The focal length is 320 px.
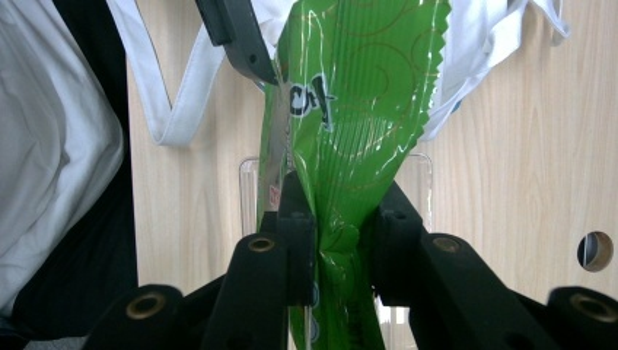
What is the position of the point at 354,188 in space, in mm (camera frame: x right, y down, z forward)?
(12, 4, 79)

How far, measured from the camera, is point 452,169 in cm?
34.5

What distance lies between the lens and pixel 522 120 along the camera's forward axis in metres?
0.352

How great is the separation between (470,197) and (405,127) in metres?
0.318

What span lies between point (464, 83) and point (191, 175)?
249 mm

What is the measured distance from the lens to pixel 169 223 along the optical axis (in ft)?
1.011

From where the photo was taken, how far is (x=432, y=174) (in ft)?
1.122

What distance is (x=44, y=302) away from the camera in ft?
1.171

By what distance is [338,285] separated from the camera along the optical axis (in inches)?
3.16

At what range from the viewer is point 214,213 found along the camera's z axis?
0.313 metres

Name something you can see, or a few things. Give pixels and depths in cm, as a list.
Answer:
- packet [350,110]: 7.4 cm

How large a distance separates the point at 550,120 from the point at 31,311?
62.5cm

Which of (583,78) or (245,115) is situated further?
(583,78)

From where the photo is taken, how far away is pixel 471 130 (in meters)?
0.345

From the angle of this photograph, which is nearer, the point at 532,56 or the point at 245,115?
the point at 245,115

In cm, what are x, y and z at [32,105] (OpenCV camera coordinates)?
(-26.2, -6.6, 29.9)

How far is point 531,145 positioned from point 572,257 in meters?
0.146

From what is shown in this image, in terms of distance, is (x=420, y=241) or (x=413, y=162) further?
(x=413, y=162)
